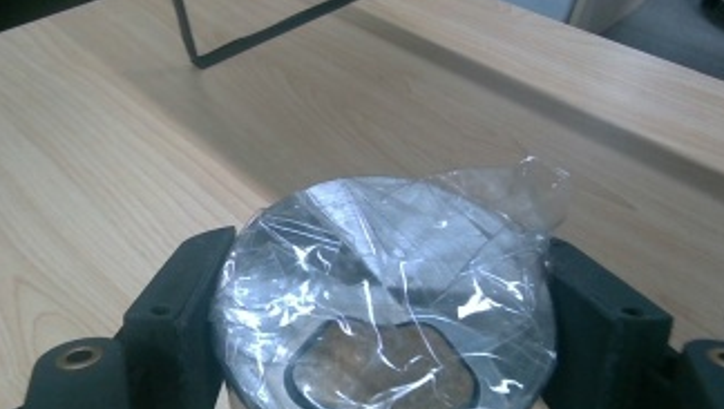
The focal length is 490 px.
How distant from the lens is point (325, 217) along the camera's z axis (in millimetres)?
97

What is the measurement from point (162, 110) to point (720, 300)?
472mm

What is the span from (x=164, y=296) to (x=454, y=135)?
395 mm

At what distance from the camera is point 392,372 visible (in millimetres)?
76

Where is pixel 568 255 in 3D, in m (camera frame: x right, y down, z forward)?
(0.039, 0.010, 0.094)

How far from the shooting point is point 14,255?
331mm

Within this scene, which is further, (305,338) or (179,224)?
(179,224)

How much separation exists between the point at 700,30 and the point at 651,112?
177.7cm

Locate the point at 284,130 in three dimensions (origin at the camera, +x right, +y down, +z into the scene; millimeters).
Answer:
(-71, -67, 445)

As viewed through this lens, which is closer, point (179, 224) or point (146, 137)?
point (179, 224)

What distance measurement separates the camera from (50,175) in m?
0.391

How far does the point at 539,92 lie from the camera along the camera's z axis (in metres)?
0.500

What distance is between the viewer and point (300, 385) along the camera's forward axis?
73 millimetres

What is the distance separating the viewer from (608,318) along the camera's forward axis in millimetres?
76

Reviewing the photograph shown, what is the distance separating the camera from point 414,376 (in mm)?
75

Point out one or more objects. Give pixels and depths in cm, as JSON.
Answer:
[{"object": "jar", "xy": [392, 298], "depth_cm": 8.5}]

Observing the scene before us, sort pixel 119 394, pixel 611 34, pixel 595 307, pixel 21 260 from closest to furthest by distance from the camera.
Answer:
pixel 119 394 → pixel 595 307 → pixel 21 260 → pixel 611 34

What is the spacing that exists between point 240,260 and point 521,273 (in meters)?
0.051
